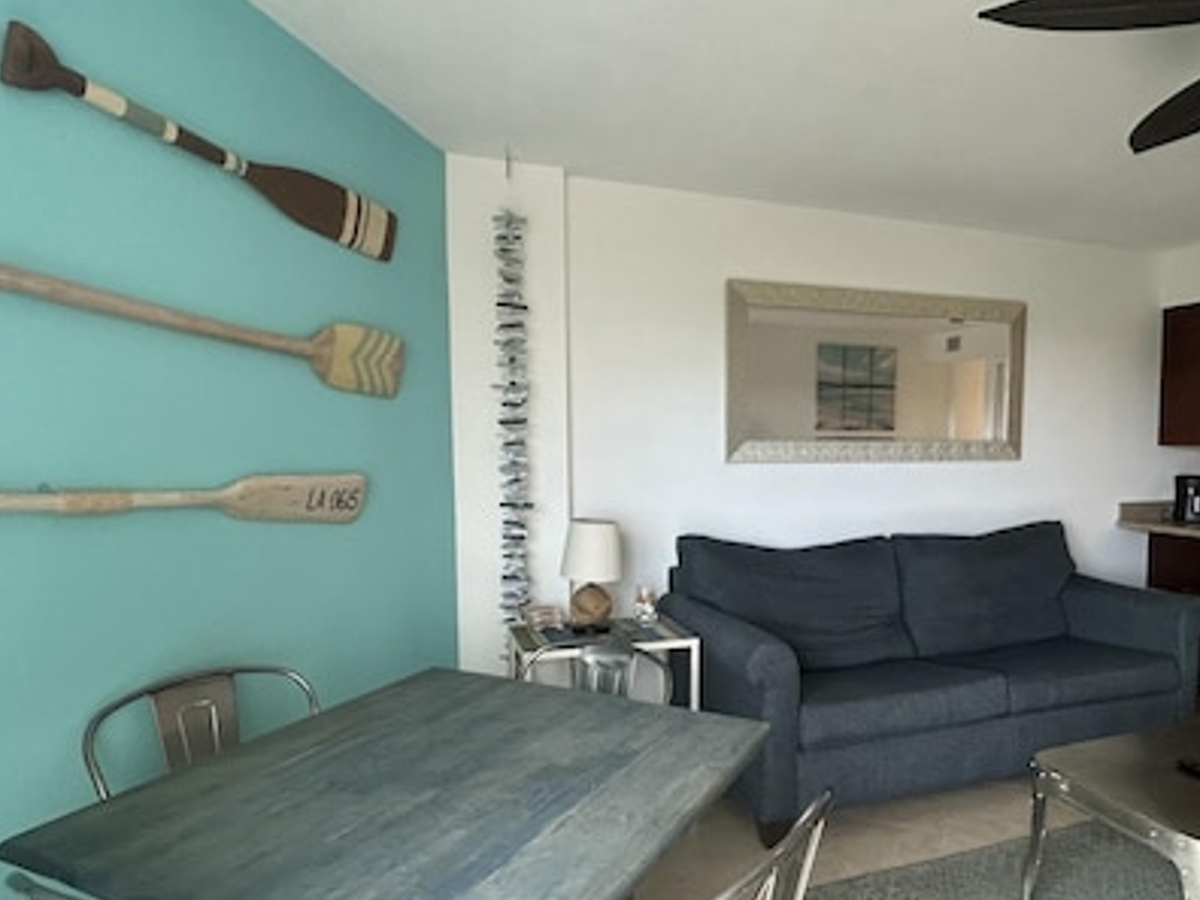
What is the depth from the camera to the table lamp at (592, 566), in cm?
274.6
